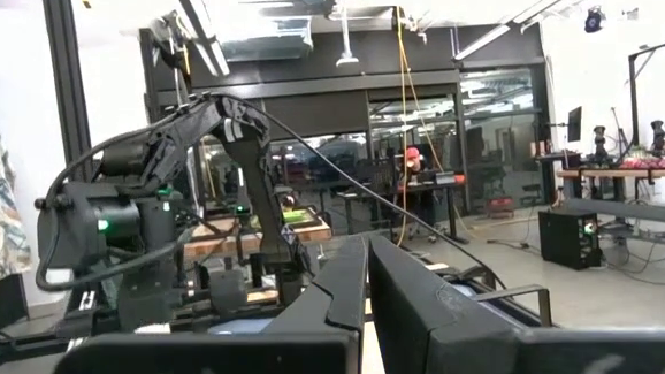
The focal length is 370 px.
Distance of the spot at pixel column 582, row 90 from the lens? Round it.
433 cm.
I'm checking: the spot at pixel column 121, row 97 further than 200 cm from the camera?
yes
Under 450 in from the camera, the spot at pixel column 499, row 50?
yes
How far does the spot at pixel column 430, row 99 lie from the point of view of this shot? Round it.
Approximately 489 cm.
